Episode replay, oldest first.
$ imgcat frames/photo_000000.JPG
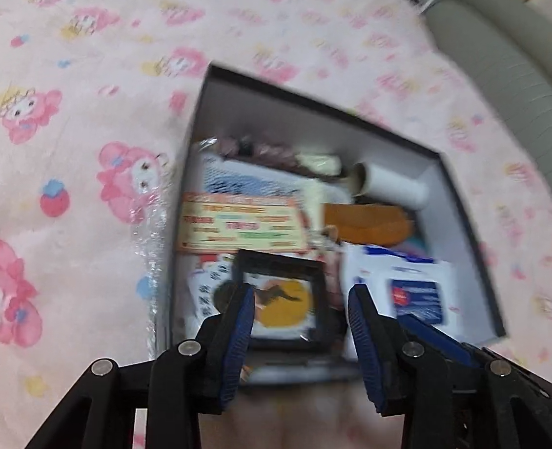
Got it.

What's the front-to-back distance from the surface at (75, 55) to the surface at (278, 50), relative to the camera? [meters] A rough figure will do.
0.19
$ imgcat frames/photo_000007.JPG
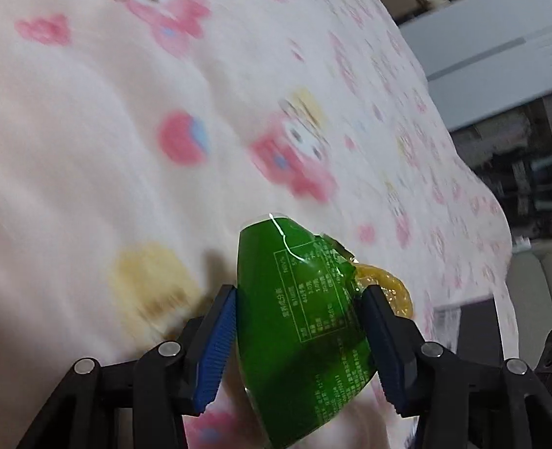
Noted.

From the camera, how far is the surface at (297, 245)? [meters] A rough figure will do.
0.11
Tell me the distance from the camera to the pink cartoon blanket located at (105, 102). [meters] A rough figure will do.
0.11
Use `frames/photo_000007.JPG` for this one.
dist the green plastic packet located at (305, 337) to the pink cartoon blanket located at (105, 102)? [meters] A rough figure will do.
0.13
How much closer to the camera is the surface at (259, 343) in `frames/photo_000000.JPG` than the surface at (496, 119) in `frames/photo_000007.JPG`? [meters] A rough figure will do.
1.36
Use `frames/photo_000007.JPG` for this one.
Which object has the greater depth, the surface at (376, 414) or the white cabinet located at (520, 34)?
white cabinet located at (520, 34)
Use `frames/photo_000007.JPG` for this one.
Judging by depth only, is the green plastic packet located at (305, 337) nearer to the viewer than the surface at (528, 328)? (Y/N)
Y
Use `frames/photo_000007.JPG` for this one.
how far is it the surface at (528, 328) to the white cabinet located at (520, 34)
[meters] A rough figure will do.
1.71
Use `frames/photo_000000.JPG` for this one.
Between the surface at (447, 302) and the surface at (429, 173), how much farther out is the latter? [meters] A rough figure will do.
0.09
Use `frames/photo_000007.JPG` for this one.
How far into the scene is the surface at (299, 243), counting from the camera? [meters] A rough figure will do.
0.11
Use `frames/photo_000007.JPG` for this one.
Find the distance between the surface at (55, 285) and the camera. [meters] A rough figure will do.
0.08
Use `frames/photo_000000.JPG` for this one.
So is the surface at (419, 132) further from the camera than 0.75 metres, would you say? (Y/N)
N
